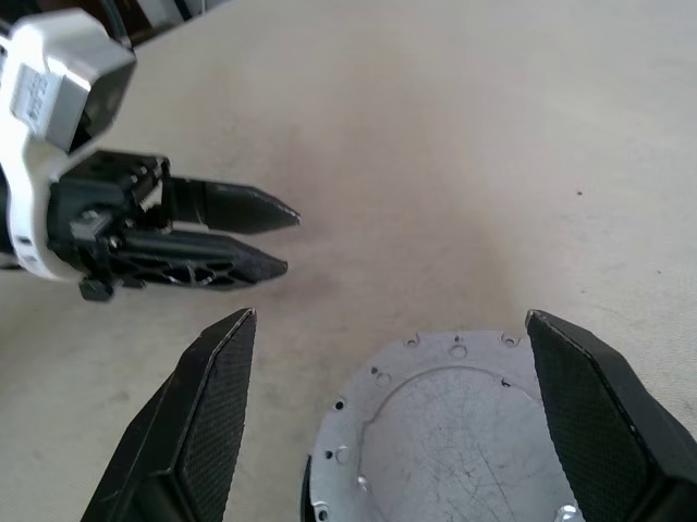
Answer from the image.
<question>Please tell me the depth of the lid at (447, 425) as seen from the camera.</question>
<answer>12.3 cm</answer>
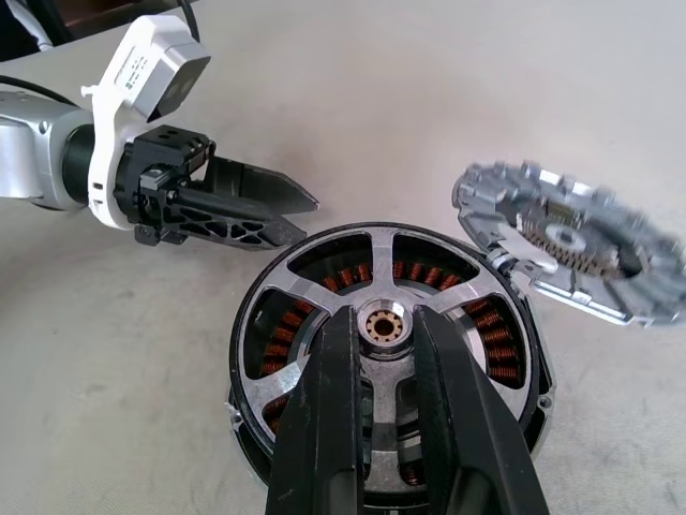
<question>Please tell me the depth of the spoked rotor at (386, 354) as seen from the camera.</question>
<answer>9.7 cm</answer>
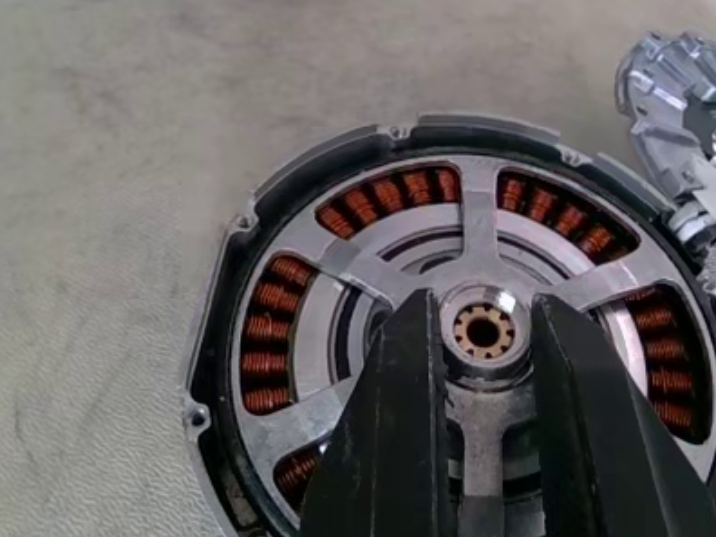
<question>Please tell me the depth of the spoked rotor at (380, 252) as seen from the camera.</question>
<answer>10.9 cm</answer>
